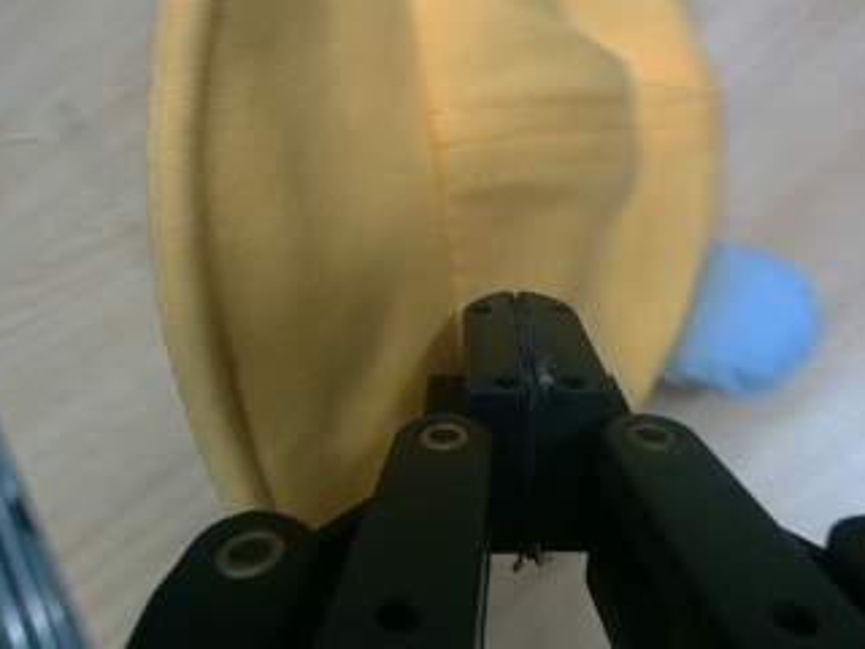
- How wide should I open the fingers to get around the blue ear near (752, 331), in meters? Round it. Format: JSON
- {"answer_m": 0.03}
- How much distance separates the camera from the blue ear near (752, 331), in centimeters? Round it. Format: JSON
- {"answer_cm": 16}
